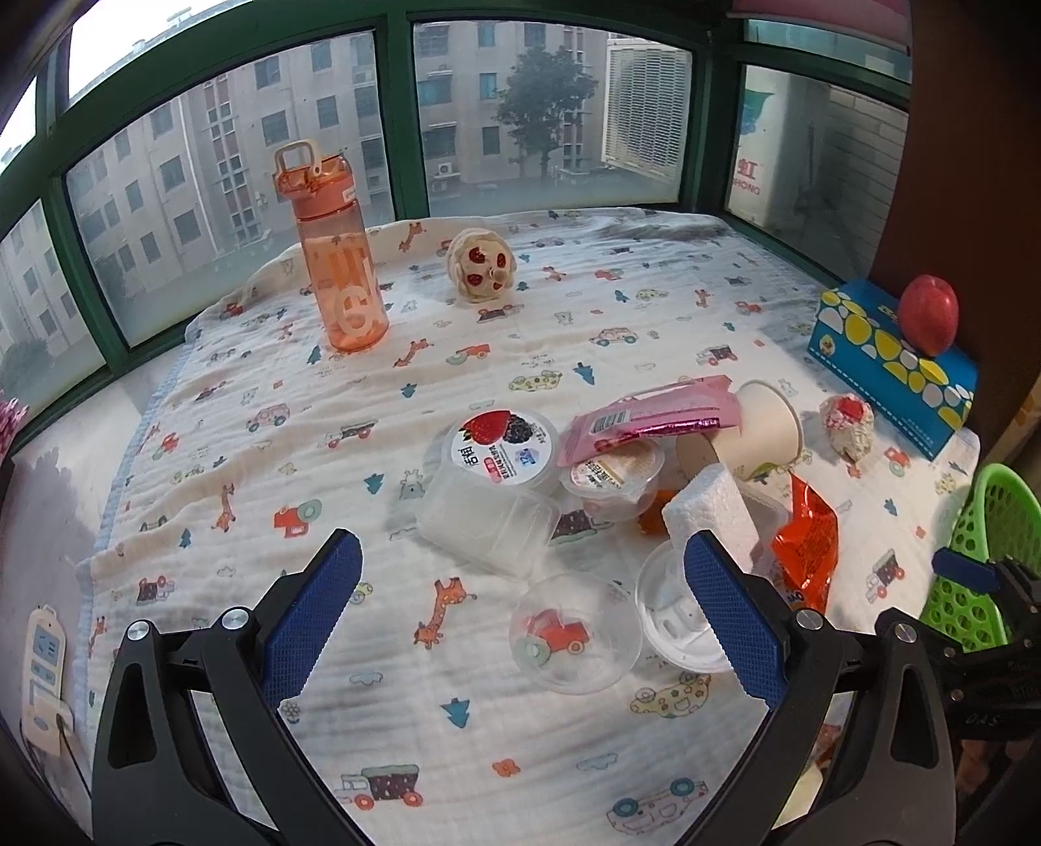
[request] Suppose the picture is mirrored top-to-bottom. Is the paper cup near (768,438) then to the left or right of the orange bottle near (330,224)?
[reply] Right.
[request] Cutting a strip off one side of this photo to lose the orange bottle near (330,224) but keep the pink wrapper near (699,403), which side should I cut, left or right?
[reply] Left.
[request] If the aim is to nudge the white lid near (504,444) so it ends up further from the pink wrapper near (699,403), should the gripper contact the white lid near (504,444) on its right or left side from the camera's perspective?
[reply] Right.
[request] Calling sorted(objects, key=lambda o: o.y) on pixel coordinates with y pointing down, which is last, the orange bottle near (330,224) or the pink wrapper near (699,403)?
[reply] The pink wrapper.
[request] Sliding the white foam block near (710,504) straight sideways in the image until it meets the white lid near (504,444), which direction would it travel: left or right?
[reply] Left.
